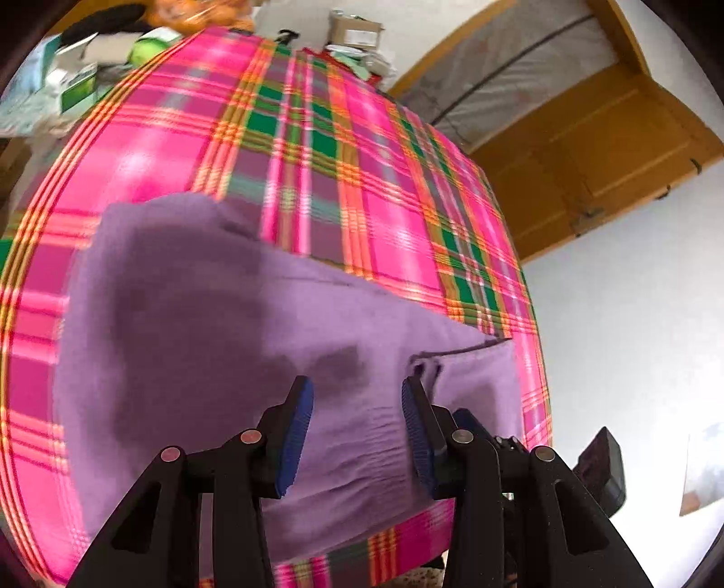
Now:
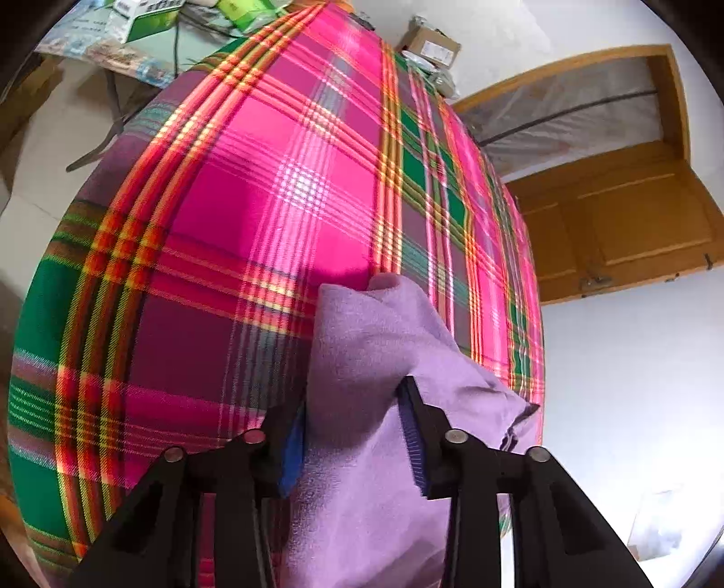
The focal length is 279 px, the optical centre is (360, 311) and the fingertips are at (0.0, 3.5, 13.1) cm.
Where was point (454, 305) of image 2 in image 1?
[309, 222]
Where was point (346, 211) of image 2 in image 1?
[168, 168]
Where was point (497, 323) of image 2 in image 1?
[407, 244]
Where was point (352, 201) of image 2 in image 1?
[177, 161]
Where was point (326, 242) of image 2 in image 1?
[143, 193]
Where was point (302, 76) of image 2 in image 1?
[152, 94]
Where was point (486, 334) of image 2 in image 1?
[381, 252]
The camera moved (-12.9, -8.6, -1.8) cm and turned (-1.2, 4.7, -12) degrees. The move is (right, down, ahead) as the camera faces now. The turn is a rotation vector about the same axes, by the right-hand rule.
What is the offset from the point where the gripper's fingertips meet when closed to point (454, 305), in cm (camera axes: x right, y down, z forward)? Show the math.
In image 1: (309, 222)
Lens distortion: small
With the camera's turn undone = (309, 222) rotated by (1.2, -4.7, 12) degrees = (306, 203)
Disparity in x = 306 - 454 = -148 px
Pixels from centre = 306 - 360 = -54 px
Depth = (focal length · move right - pixels from centre · move ahead) / disparity = (279 · (-12.9) - (-54) · (-1.8)) / (-148) = (-3599.1 - 97.2) / (-148) = -3696.3 / (-148) = 25.0 cm
Right of the camera ≈ 8.8 cm
Down from the camera ≈ -0.5 cm
From the fingertips = (right, down, depth) - fingertips = (8.8, -0.5, 25.0) - (0.0, 3.5, 13.1) = (8.8, -4.0, 11.9) cm
Between the fingers? no
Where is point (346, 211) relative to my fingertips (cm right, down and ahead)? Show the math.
In image 1: (168, 168)
Lens distortion: too large to triangulate
Depth by eye ≈ 16.3 cm
Right of the camera ≈ -0.8 cm
Down from the camera ≈ -6.1 cm
From the fingertips = (right, down, depth) - fingertips = (-0.8, -6.1, 16.3) - (0.0, 3.5, 13.1) = (-0.8, -9.6, 3.2) cm
Between the fingers? no
